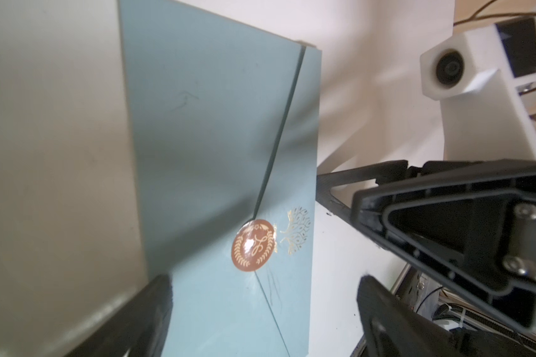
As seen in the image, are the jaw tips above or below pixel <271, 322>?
The jaw tips appear above pixel <271, 322> in the image.
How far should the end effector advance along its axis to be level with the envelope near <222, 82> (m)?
0.04 metres from the fingertips.
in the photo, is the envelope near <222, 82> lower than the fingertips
No.
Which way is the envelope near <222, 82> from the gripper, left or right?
Left, no doubt.
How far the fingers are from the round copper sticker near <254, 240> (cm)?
Around 3 centimetres, I'd say.
